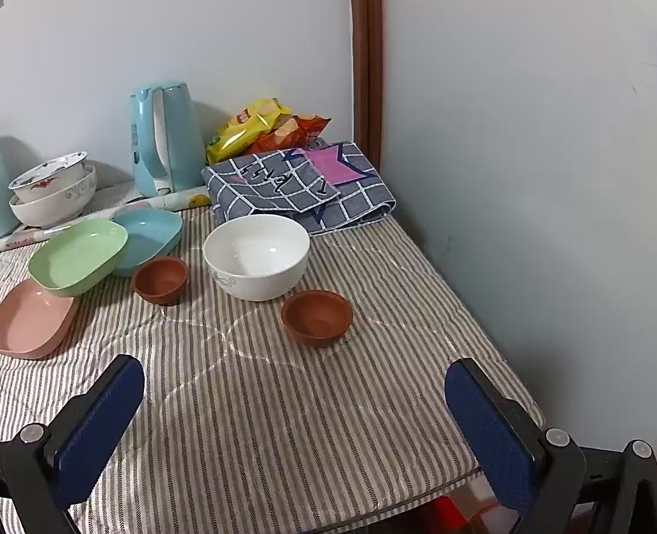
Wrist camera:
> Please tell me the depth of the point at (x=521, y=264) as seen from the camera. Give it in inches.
Somewhere near 17.7 in.
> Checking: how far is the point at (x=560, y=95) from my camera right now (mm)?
I'd estimate 306 mm.
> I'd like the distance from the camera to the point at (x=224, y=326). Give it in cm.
37.5 cm.
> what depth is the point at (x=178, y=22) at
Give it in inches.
Approximately 20.7 in.
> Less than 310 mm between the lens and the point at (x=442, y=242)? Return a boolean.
False
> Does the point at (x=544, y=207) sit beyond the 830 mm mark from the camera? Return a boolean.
False
